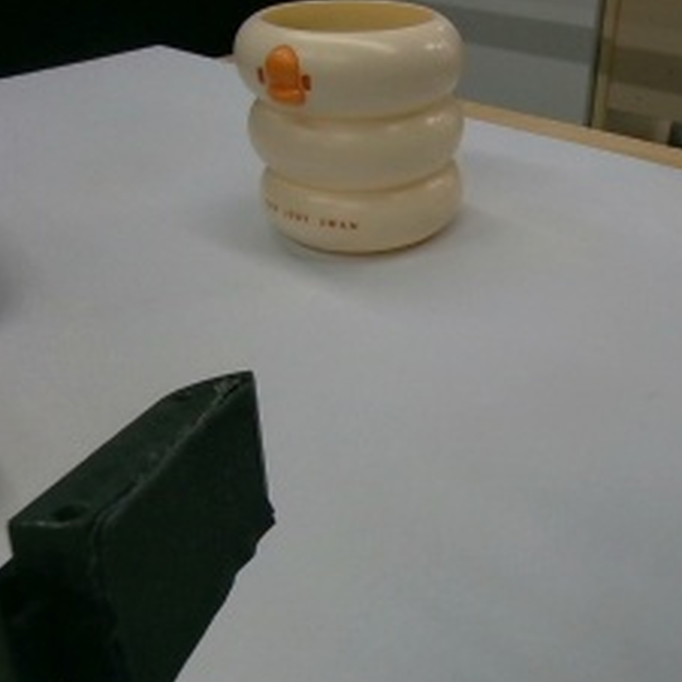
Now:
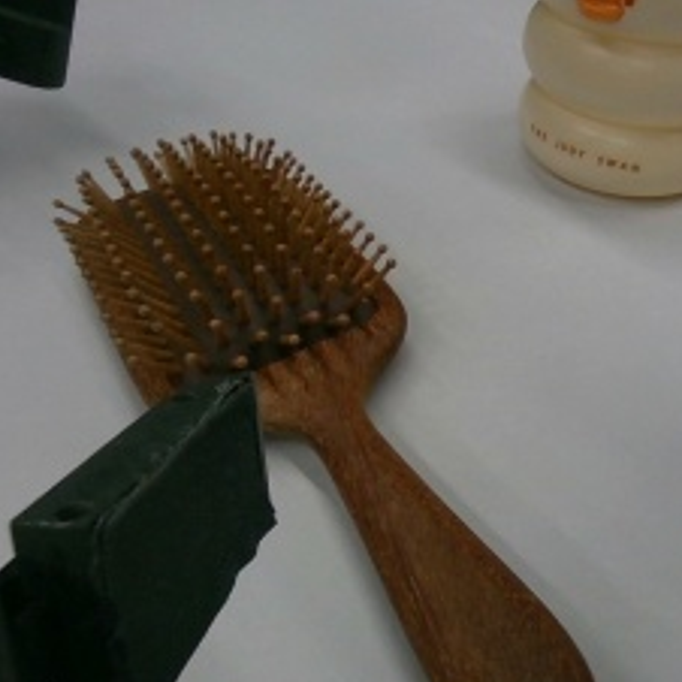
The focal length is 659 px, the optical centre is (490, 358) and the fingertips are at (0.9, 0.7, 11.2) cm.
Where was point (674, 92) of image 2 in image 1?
[374, 157]
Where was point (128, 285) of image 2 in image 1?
out of view
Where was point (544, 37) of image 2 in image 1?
[264, 128]
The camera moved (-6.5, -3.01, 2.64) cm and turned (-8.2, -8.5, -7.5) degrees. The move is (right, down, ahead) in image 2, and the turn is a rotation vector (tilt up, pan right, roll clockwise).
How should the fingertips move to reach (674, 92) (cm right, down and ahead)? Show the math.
Same point in image 1: (374, 157)
Lens distortion: small
Without the rotation = (374, 157) rotated by (8.2, 8.5, 7.5) degrees = (504, 44)
Parallax in x = 504 - 674 = -170 px
Pixels from centre = 504 - 490 = 14 px
Depth = (focal length × move right - pixels from centre × move ahead) / parallax = (659 × (-6.5) - 14 × 2.64) / (-170) = (-4283.5 - 36.96) / (-170) = -4320.46 / (-170) = 25.4 cm
Right of the camera = (x - centre x) × depth / focal length = (674 - 490) × 25.4 / 659 = 7.1 cm
Down from the camera = (y - centre y) × depth / focal length = (92 - 358) × 25.4 / 659 = -10.3 cm
Offset = (right, down, depth) - fingertips = (7.1, -10.3, 25.4) - (0.9, 0.7, 11.2) = (6.2, -11.0, 14.2) cm
Would the fingertips close on that exact spot? no
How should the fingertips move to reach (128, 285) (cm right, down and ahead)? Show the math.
Same point in image 1: out of view, so can't triangulate
Depth by eye ≈ 20.3 cm
Right of the camera ≈ -11.3 cm
Down from the camera ≈ -2.3 cm
Offset = (right, down, depth) - fingertips = (-11.3, -2.3, 20.3) - (0.9, 0.7, 11.2) = (-12.2, -3.0, 9.1) cm
Would the fingertips close on that exact spot? no
